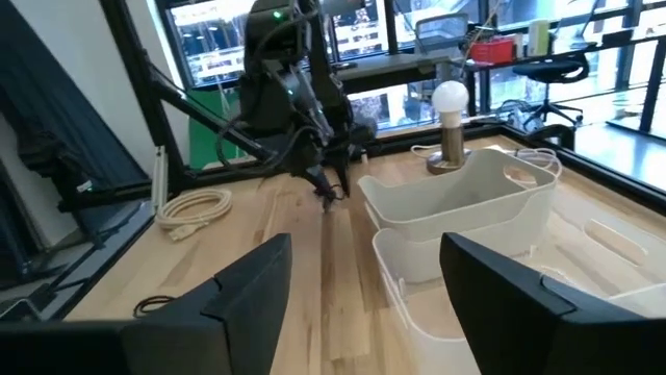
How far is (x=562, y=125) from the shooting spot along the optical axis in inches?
24.62

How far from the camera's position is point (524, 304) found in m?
0.066

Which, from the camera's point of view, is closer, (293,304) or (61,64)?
(293,304)

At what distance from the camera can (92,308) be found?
1.354 ft

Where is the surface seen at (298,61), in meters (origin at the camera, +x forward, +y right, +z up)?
(0.419, -0.052, 0.157)

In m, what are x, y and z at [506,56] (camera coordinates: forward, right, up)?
(2.211, 1.096, 0.868)

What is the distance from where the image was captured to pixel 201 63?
342.1 cm

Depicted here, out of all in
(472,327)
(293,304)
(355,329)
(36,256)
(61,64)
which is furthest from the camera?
(61,64)

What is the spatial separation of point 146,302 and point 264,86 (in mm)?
287

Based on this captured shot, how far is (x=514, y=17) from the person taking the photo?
11.017 feet

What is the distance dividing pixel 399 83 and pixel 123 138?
287.9 cm

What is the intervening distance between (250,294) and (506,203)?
325mm

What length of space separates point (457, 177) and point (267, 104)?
0.278 meters

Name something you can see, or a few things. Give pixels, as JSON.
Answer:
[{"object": "grey bin", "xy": [457, 203]}]

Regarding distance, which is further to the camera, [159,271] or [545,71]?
[545,71]

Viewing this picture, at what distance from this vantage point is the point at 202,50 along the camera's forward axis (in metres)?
3.376

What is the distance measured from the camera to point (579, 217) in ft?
1.371

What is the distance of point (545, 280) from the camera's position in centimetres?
7.2
